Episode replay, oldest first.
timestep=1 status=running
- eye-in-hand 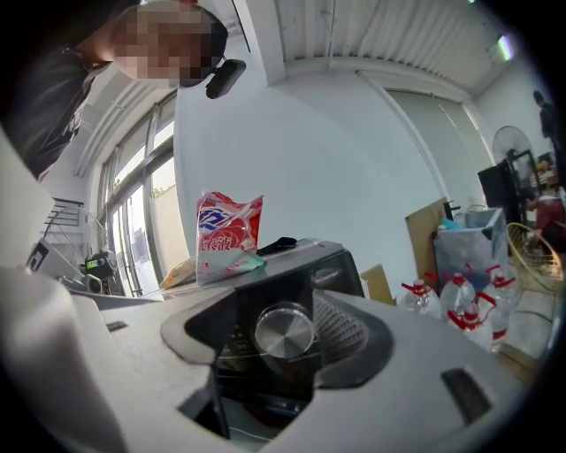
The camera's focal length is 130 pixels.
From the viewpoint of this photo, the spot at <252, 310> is 14 cm away.
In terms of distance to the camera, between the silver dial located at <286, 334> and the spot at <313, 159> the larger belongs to the spot at <313, 159>.
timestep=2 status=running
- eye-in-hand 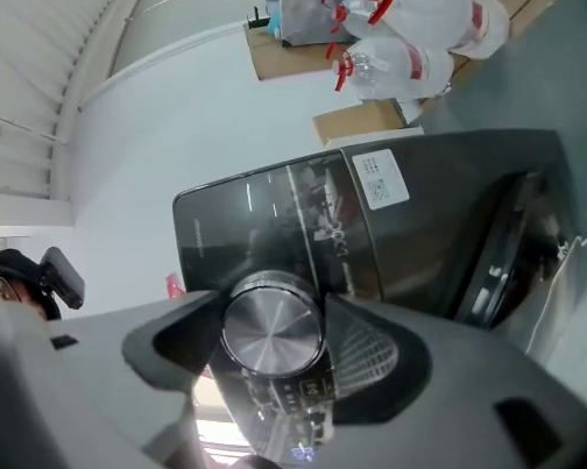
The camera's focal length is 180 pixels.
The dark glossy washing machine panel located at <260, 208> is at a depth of 10 cm.
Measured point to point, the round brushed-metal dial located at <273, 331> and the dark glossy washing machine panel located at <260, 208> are 7 cm apart.
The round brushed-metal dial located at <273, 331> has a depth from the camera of 9 cm.
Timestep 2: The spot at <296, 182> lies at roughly 10 cm from the camera.
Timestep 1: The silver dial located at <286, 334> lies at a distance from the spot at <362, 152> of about 120 cm.
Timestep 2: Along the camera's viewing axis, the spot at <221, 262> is 10 cm out.
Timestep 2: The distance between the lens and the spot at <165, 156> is 79 cm.
